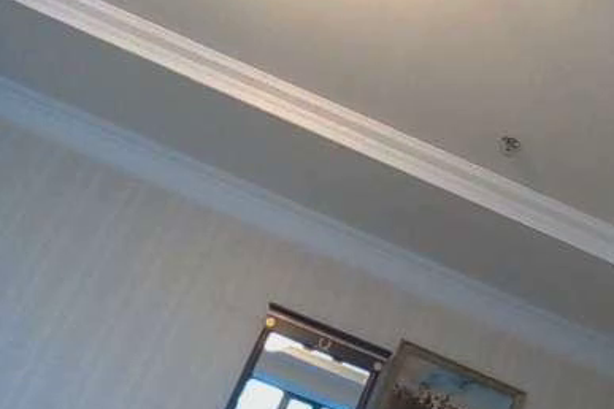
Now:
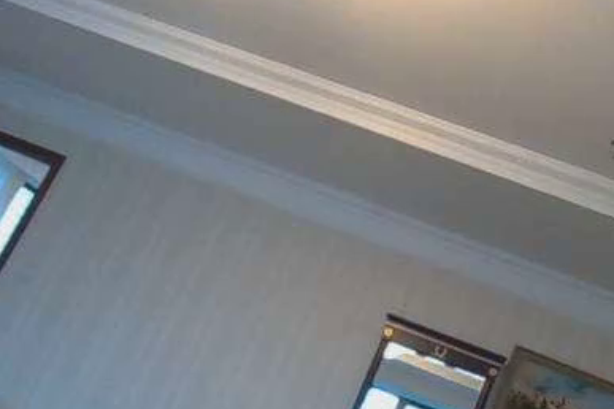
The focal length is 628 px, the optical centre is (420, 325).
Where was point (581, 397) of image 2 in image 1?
[465, 393]
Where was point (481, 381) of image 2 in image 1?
[366, 375]
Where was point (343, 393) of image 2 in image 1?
[220, 385]
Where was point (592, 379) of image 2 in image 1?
[476, 375]
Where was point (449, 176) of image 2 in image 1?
[339, 162]
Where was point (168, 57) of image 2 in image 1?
[25, 4]
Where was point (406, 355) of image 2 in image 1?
[290, 347]
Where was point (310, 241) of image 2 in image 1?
[187, 222]
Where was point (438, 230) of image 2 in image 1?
[327, 218]
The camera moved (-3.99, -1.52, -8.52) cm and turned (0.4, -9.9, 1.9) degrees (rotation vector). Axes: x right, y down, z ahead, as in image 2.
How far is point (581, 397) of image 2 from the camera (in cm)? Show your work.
Match in image 1: (465, 393)
Lens distortion: small
Corrected for the turn = (465, 393) rotated by (-0.4, 9.9, -1.9) degrees = (579, 396)
Parallax in x = 579 − 581 = -2 px, too small to triangulate
Estimated depth ≈ 375.2 cm
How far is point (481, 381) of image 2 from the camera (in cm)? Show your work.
Match in image 1: (366, 375)
Lens distortion: small
Corrected for the turn = (366, 375) rotated by (-0.4, 9.9, -1.9) degrees = (477, 379)
Parallax in x = 477 − 481 = -4 px, too small to triangulate
Estimated depth ≈ 373.7 cm
